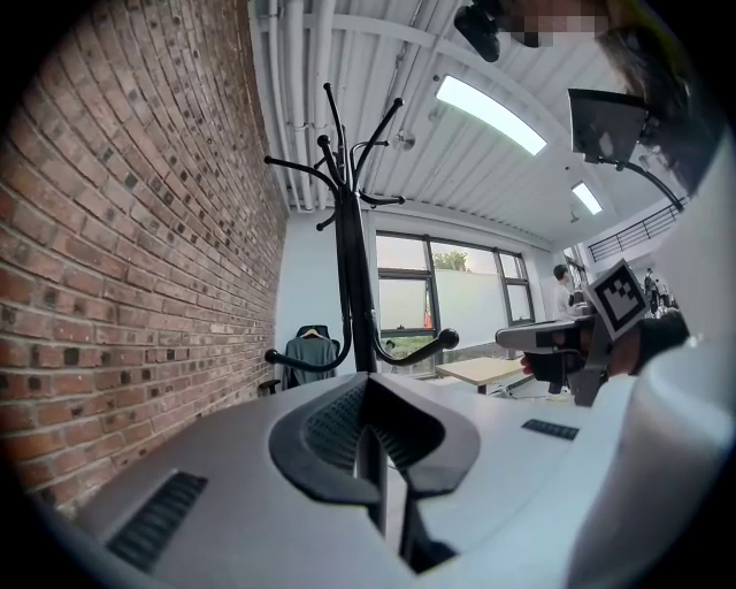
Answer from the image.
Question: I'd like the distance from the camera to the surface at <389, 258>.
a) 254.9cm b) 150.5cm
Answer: a

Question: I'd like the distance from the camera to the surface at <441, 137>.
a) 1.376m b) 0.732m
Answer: a

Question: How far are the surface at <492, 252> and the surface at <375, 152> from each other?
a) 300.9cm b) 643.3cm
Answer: a

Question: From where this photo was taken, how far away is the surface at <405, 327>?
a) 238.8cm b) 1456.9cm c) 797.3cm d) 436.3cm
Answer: a

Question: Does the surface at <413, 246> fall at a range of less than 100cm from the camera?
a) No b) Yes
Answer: a

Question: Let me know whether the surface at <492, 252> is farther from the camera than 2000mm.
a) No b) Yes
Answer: b

